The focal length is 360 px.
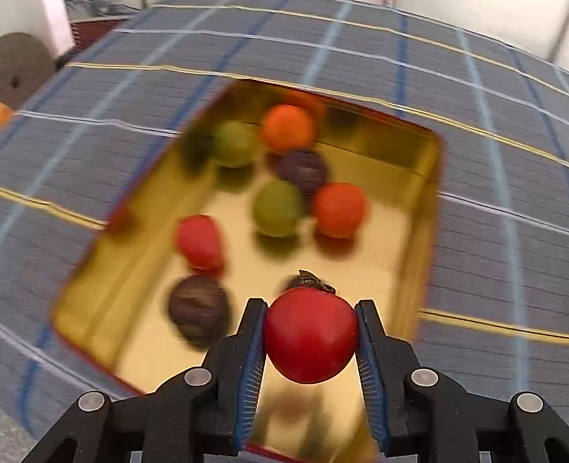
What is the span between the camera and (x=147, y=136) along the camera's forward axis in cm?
30.4

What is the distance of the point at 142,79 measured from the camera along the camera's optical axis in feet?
1.188

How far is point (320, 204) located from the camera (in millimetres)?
229

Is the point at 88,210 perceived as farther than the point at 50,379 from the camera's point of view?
Yes

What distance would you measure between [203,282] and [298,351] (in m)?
0.109

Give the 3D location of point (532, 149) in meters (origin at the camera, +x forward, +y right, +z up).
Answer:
(0.316, 0.273, 0.088)

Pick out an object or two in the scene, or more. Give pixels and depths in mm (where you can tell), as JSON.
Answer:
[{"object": "gold-lined tin box", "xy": [426, 201]}, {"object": "red round fruit", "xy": [310, 335], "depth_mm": 97}]

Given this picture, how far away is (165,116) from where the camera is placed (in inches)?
12.61

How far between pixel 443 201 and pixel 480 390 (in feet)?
0.498

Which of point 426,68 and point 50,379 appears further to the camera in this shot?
point 426,68

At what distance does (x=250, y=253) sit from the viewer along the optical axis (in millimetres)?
237

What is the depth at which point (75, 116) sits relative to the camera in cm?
32.7

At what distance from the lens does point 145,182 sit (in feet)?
0.699

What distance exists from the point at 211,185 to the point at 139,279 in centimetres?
9.2

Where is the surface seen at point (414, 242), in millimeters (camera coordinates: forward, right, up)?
(237, 90, -8)

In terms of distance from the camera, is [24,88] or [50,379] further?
[24,88]

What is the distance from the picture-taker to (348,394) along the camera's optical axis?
0.604 ft

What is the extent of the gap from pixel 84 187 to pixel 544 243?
39.5 centimetres
